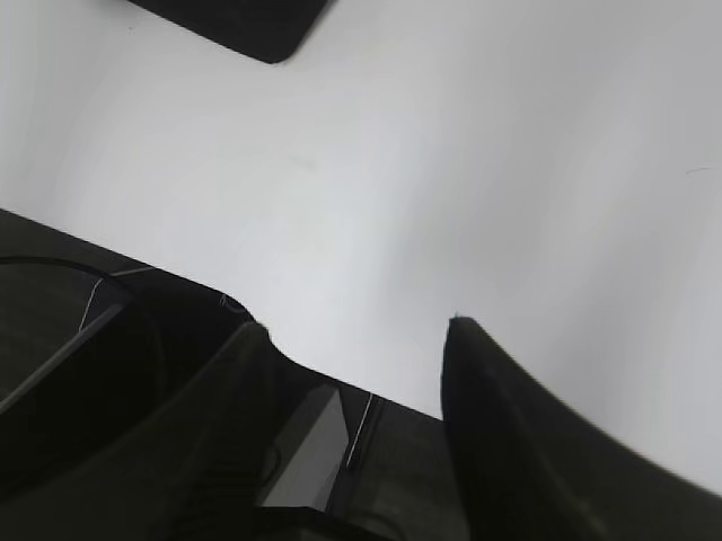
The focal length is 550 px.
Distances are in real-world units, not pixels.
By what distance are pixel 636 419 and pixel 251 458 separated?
27.6 centimetres

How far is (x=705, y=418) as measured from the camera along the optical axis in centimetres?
30.4

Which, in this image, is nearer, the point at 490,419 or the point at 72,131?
the point at 490,419

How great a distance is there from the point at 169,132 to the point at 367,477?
960mm

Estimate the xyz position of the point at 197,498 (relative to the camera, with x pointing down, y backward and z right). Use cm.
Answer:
(3.1, -6.9, -2.1)

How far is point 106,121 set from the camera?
342 mm

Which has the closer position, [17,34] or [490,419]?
[490,419]

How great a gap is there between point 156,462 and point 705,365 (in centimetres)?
31.5

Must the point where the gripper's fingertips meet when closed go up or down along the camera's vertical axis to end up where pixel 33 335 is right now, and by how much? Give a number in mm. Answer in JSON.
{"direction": "down", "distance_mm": 163}

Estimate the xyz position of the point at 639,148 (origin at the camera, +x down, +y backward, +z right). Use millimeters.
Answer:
(-54, -294, 145)

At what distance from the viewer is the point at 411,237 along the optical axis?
320mm

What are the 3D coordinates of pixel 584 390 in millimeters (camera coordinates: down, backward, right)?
(79, -313, 124)

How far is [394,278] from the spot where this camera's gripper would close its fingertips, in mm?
204

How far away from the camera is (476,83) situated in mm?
304

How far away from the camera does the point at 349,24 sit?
0.311 meters

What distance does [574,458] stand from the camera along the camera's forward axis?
2.80 inches

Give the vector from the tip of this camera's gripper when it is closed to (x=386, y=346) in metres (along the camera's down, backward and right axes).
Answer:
(0.032, -0.207, 0.015)

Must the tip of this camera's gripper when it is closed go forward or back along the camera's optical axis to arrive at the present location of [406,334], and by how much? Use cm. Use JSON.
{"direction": "forward", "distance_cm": 20.5}

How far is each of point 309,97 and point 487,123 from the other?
10.2 centimetres

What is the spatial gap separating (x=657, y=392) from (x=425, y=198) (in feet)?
0.544

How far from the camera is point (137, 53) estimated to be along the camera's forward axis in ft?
1.096

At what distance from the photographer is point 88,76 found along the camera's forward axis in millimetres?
341

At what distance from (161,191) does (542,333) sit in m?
0.241

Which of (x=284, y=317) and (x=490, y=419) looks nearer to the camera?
(x=490, y=419)

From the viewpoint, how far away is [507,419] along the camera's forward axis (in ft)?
0.265
